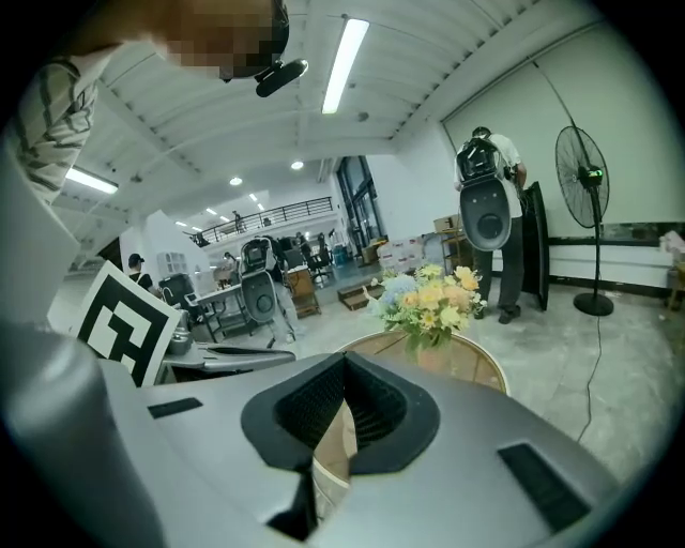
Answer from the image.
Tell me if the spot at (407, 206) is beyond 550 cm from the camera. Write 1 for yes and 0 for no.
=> 0
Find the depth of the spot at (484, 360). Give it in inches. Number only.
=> 14.8
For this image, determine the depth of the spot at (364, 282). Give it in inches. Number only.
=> 110.6
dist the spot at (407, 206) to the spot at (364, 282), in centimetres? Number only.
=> 192.4
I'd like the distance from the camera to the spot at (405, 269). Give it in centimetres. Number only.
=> 285.9
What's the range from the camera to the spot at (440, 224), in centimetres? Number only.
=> 244.0
